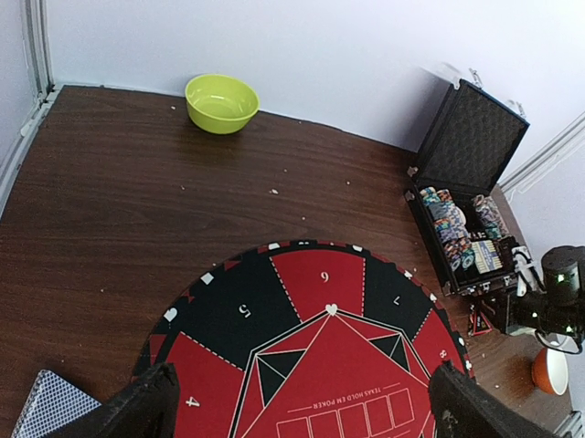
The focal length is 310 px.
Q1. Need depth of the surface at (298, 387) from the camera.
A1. 0.303 m

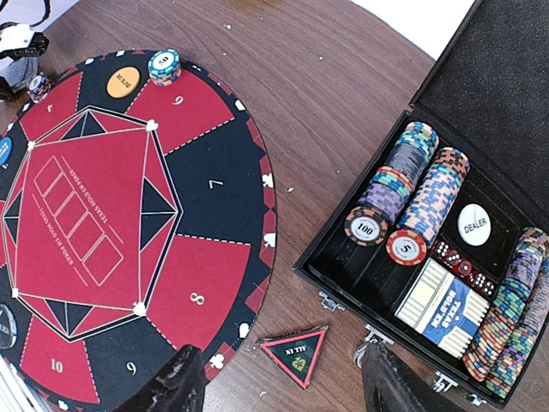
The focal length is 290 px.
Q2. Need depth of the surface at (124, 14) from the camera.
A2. 0.368 m

